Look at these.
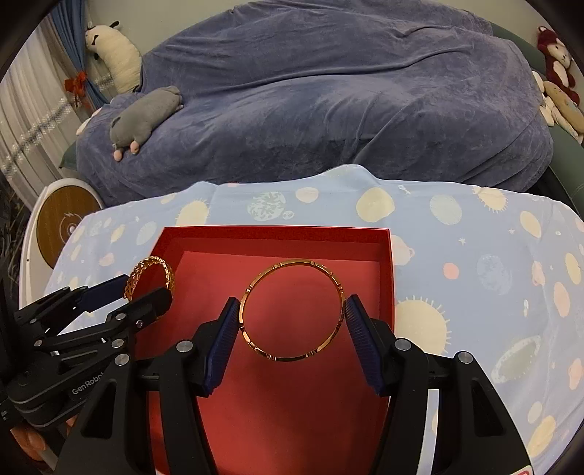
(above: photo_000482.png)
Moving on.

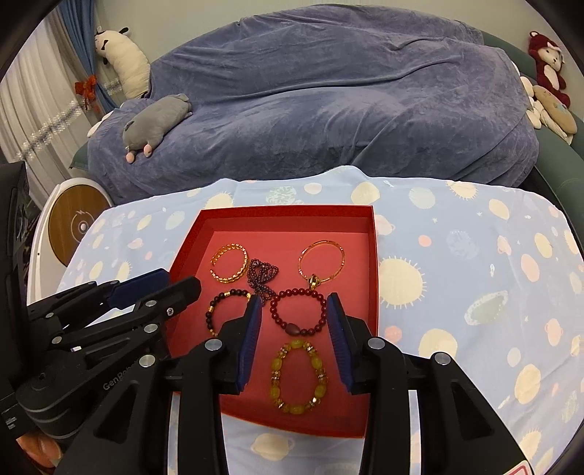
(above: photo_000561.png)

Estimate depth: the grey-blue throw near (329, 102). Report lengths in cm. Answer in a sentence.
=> The camera sees the grey-blue throw near (329, 102) at a depth of 71.1 centimeters.
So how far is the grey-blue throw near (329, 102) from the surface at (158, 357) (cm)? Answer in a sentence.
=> Between the grey-blue throw near (329, 102) and the surface at (158, 357), the distance is 88.0 centimeters.
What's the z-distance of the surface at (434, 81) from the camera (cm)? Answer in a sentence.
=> The estimated depth of the surface at (434, 81) from the camera is 66.2 centimeters.
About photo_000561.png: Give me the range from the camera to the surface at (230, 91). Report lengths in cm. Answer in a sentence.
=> The surface at (230, 91) appears at a camera distance of 97.2 centimeters.
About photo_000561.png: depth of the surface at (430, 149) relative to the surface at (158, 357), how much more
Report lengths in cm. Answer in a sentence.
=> Measured from the camera, the surface at (430, 149) sits behind the surface at (158, 357) by 56.9 centimeters.
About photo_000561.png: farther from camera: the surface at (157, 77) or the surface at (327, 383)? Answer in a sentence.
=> Between the surface at (157, 77) and the surface at (327, 383), the greater distance from the camera belongs to the surface at (157, 77).
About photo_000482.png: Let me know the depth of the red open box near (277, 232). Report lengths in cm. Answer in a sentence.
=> The depth at the red open box near (277, 232) is 20.5 centimeters.
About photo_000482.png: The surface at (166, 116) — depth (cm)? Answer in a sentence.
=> The surface at (166, 116) lies at roughly 83.6 centimeters from the camera.
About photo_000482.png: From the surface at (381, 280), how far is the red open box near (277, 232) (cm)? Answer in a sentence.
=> Measured in 3D, the distance from the surface at (381, 280) to the red open box near (277, 232) is 10.4 centimeters.
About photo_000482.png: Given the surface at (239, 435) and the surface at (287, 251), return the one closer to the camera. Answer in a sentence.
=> Of the surface at (239, 435) and the surface at (287, 251), the one in front from the camera's view is the surface at (239, 435).
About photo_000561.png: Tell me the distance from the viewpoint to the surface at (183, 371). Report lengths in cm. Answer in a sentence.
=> From the lens, the surface at (183, 371) is about 6.3 centimeters away.
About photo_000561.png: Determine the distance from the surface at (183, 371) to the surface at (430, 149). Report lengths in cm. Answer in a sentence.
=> The straight-line distance between the surface at (183, 371) and the surface at (430, 149) is 86.2 centimeters.
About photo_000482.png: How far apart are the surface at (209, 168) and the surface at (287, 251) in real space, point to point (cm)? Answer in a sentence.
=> The surface at (209, 168) and the surface at (287, 251) sit about 65.4 centimeters from each other.
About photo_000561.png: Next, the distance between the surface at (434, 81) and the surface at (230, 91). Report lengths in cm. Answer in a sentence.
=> The 3D distance between the surface at (434, 81) and the surface at (230, 91) comes to 102.2 centimeters.
